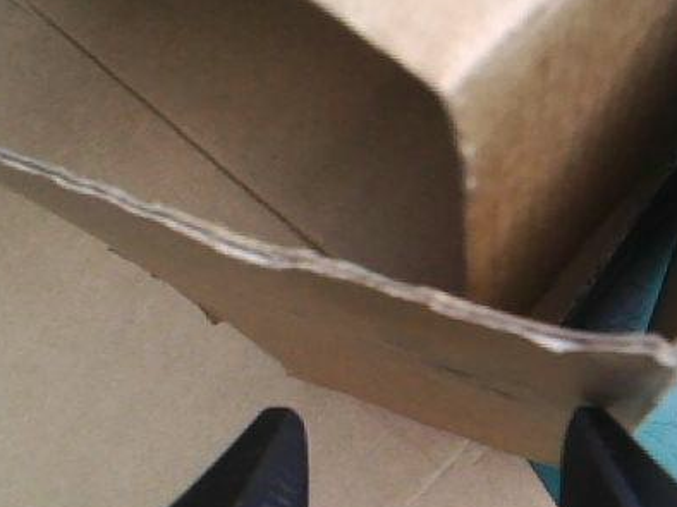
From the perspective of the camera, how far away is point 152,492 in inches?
11.39

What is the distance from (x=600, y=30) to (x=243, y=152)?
214 millimetres

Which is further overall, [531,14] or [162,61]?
[162,61]

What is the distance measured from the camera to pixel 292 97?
0.304 meters

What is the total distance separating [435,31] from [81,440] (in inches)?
10.00

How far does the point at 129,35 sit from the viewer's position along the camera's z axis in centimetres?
32.7

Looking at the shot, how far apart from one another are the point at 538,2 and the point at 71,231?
0.869 ft

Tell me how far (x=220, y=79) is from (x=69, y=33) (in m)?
0.065

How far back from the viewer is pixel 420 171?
286 millimetres

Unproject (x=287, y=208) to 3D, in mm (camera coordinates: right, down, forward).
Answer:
(-17, -15, 296)

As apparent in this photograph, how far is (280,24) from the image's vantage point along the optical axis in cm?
31.1

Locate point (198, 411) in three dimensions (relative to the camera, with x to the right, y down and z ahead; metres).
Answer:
(-0.046, 0.053, 0.292)

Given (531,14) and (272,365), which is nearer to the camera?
(531,14)

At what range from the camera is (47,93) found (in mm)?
336

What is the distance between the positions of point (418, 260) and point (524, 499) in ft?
0.270

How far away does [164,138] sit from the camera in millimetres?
318

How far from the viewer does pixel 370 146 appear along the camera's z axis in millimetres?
292

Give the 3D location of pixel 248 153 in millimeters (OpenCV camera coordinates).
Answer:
(-32, -35, 304)

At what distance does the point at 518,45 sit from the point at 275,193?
0.219m

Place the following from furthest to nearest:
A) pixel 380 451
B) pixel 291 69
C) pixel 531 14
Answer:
pixel 291 69
pixel 380 451
pixel 531 14

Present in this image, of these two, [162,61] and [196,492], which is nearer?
[196,492]

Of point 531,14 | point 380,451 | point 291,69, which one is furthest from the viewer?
point 291,69

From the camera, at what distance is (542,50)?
8.9 centimetres
